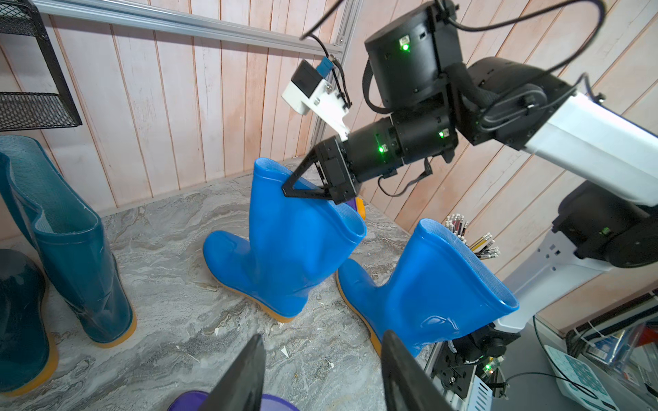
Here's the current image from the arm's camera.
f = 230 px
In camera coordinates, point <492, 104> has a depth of 19.7 cm.
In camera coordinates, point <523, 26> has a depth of 52.9 cm.
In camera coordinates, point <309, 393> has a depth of 39.6 cm.
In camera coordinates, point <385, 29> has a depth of 19.9 cm.
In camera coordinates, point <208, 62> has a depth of 54.2 cm.
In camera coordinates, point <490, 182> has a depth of 67.0 cm.
